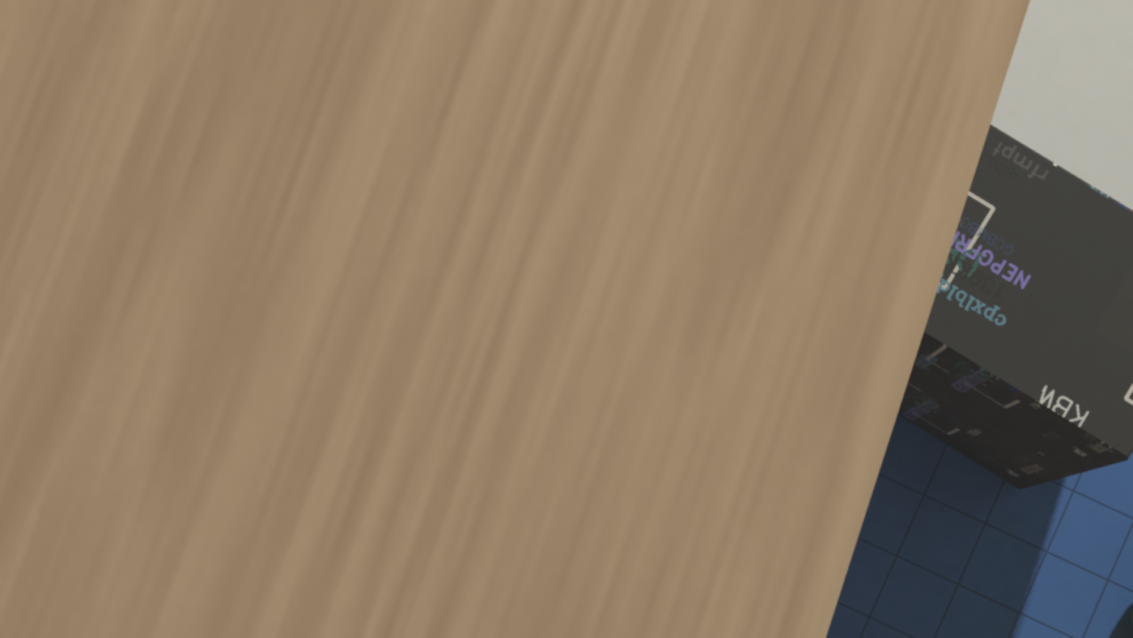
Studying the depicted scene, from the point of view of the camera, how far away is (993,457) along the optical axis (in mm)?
812

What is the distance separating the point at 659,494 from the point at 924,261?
0.153ft

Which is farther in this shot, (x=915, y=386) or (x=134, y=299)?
(x=915, y=386)

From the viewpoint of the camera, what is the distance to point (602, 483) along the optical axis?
0.327m

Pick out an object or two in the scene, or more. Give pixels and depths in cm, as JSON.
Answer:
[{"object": "box", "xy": [1030, 325], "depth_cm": 68.6}]

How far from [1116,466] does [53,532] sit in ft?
1.894

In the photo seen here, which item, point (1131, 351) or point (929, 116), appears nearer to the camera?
point (929, 116)

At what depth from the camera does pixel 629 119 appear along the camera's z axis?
33.3cm

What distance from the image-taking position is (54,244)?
33.1 cm

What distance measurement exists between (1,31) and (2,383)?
47 mm

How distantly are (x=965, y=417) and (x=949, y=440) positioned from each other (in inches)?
2.47

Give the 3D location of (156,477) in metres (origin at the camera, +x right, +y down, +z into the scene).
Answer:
(-0.053, 0.021, 0.327)

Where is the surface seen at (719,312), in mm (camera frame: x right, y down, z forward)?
(20, -1, 330)

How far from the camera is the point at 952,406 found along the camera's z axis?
767mm

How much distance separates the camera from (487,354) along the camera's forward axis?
329 millimetres

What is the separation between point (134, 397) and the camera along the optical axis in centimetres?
32.9

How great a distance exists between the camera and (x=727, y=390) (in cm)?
32.9

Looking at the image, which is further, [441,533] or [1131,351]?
[1131,351]
